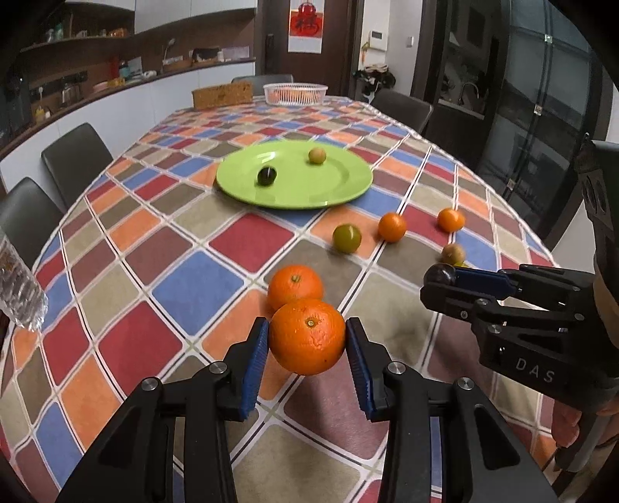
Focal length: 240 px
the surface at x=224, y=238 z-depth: 9.2 in
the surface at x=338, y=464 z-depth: 4.2 in
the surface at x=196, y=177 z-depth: 12.9 in
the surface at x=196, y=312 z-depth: 6.9 in
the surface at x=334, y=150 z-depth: 14.6 in
